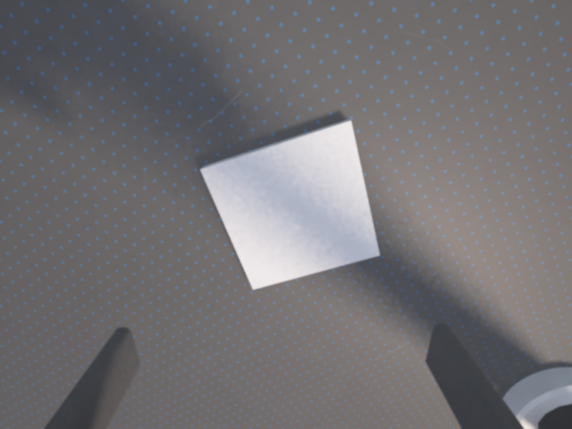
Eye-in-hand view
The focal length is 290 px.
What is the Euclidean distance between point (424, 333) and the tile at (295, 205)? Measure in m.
about 0.166 meters
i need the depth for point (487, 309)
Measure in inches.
about 9.3 inches
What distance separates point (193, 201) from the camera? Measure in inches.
about 7.7 inches
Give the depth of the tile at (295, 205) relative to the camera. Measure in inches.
about 7.4 inches
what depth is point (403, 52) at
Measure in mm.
about 161 millimeters
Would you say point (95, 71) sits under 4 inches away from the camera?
no
